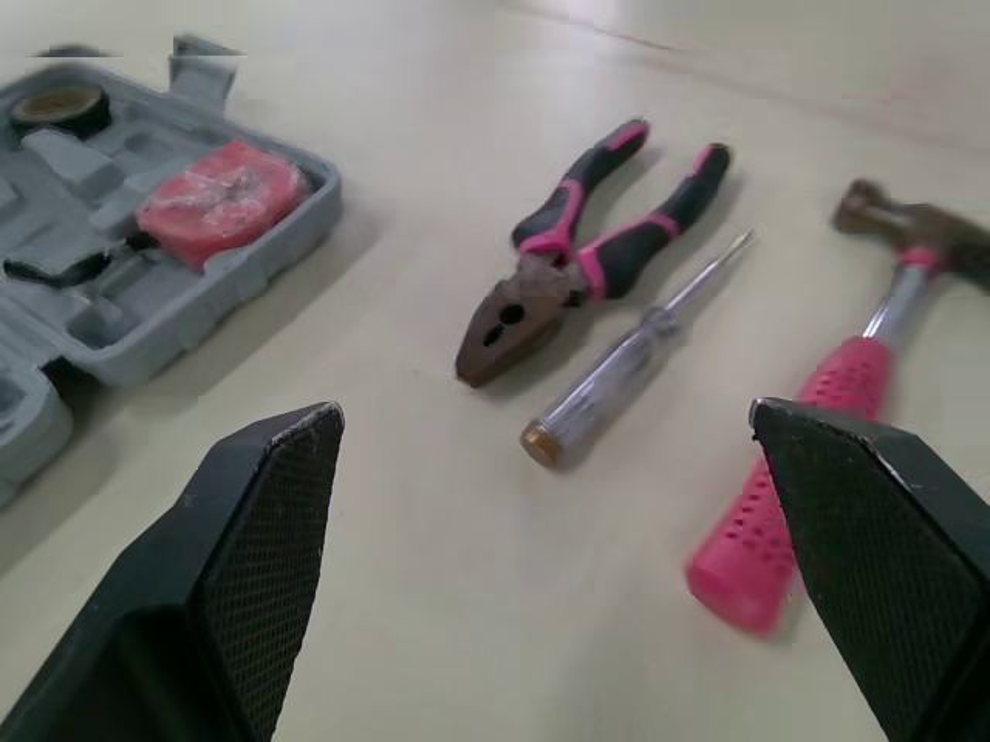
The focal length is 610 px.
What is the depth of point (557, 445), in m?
0.176
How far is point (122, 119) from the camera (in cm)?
28.8
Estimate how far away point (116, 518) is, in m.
0.170
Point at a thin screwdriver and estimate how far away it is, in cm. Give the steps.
Location: (604, 393)
Edge pixels: (629, 330), (661, 364)
Apparent size = sqrt((661 - 629)^2 + (364 - 330)^2) = 47 px
True size: about 1.5 cm
Depth = focal length * true size / apparent size = 610 * 1.5 / 47 = 19.5 cm
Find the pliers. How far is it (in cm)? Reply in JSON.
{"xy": [554, 279], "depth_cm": 20.7}
